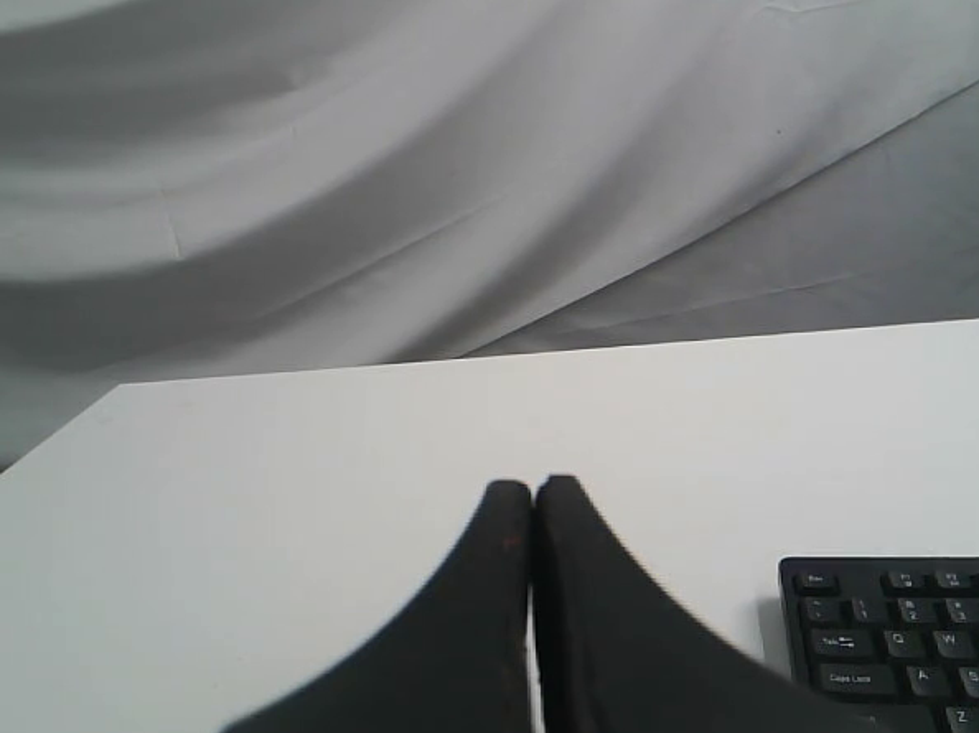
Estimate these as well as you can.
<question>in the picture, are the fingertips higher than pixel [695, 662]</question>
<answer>yes</answer>
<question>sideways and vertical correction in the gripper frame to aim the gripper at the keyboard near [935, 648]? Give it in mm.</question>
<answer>right by 160 mm / down by 151 mm</answer>
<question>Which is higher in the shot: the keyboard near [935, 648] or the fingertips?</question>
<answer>the fingertips</answer>
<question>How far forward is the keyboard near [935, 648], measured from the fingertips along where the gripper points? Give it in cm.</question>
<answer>~16.1 cm</answer>
